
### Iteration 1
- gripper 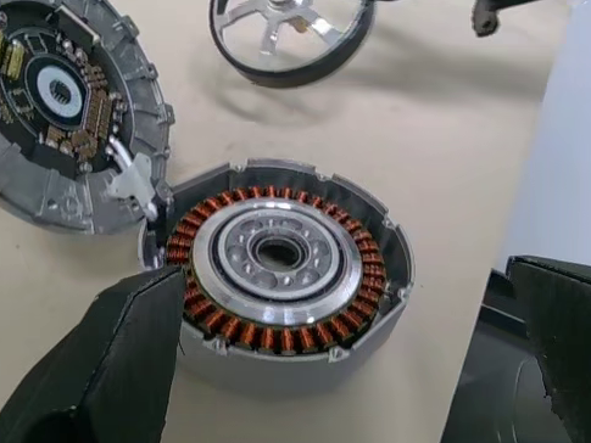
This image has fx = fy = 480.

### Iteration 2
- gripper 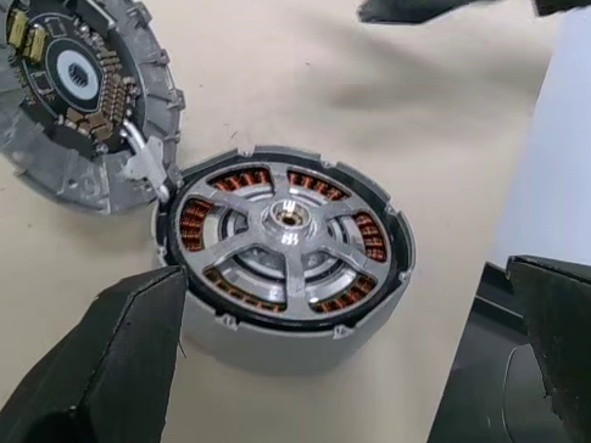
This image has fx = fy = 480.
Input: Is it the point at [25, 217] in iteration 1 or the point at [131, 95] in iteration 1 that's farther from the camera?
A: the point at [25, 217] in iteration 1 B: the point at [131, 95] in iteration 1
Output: B: the point at [131, 95] in iteration 1
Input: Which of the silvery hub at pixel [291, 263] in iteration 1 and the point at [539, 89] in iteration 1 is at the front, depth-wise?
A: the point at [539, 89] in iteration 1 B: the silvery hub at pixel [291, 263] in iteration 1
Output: B: the silvery hub at pixel [291, 263] in iteration 1
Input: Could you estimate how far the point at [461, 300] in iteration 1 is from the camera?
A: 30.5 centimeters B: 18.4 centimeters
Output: B: 18.4 centimeters
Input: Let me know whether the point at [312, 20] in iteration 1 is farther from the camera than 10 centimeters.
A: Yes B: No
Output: A: Yes
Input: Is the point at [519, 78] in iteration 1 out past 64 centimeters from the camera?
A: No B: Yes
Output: A: No
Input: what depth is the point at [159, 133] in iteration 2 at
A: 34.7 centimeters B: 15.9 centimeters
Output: B: 15.9 centimeters
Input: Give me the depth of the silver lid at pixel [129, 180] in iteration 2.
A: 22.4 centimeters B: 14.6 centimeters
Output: B: 14.6 centimeters
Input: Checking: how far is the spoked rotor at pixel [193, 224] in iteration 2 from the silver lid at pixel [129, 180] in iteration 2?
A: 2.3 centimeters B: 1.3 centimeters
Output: A: 2.3 centimeters
